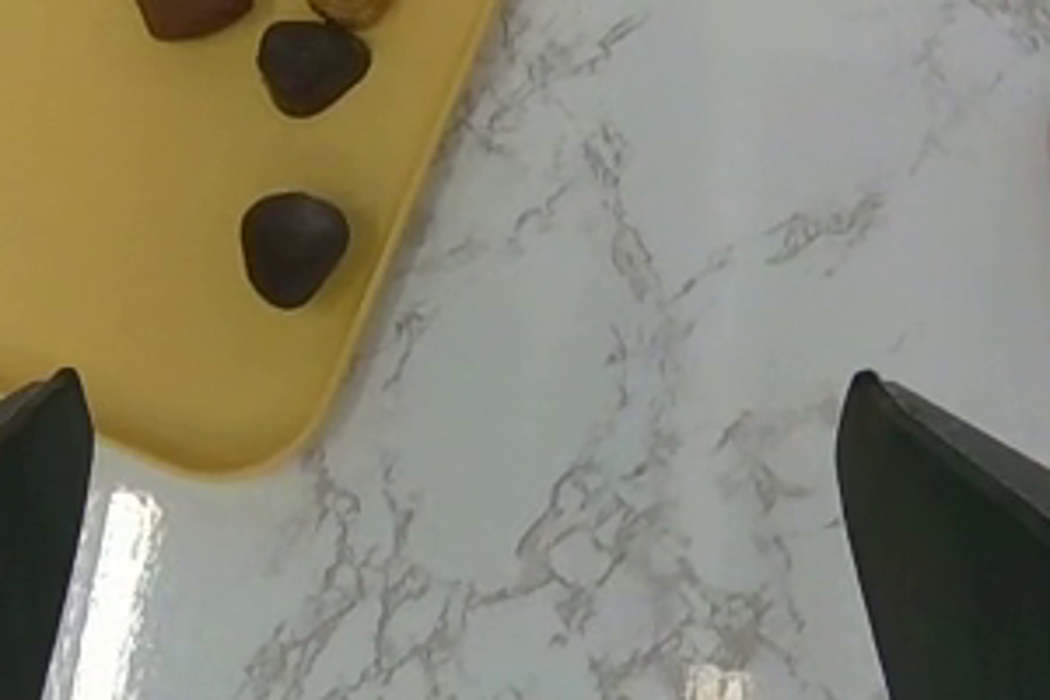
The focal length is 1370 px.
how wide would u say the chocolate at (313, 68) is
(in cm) About 3.2 cm.
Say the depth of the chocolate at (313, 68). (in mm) About 413 mm.
